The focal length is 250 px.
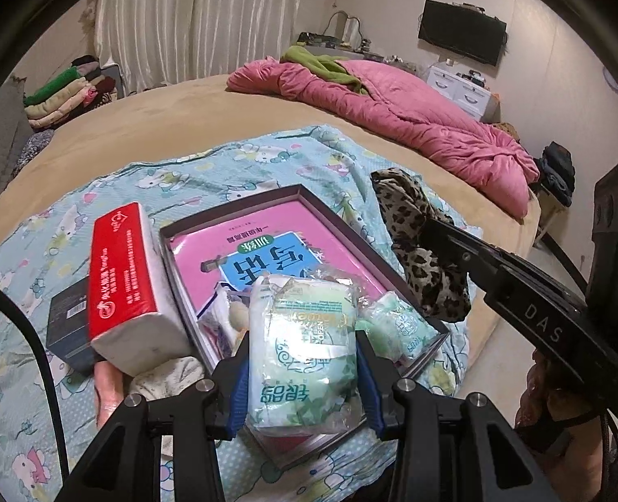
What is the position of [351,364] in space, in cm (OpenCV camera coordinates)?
(1.8, 4.7, 9.6)

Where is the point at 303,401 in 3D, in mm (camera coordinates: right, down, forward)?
(-2, 56, 82)

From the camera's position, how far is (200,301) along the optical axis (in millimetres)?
250

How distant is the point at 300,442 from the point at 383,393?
0.487ft

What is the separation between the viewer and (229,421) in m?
0.061

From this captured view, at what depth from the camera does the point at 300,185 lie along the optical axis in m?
0.379

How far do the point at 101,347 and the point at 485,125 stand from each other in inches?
54.60

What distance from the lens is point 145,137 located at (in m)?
0.556

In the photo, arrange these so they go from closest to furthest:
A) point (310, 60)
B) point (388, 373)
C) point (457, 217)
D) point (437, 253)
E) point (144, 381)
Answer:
point (388, 373), point (437, 253), point (144, 381), point (457, 217), point (310, 60)

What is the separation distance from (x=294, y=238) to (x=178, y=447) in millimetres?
301

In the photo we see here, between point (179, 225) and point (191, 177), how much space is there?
6.50 inches

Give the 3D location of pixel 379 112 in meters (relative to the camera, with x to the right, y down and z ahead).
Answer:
(0.218, -0.436, 0.675)

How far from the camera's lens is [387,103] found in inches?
29.04

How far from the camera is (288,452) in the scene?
0.155m

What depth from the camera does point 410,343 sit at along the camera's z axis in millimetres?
216

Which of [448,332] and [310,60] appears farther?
[310,60]

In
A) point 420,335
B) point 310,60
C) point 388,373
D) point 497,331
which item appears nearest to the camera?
point 388,373

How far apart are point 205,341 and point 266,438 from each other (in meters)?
0.105

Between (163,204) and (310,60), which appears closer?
(163,204)

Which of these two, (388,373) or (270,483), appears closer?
(388,373)

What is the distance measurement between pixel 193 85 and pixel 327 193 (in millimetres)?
1274

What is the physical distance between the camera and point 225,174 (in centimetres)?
44.1

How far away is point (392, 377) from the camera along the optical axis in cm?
7.8
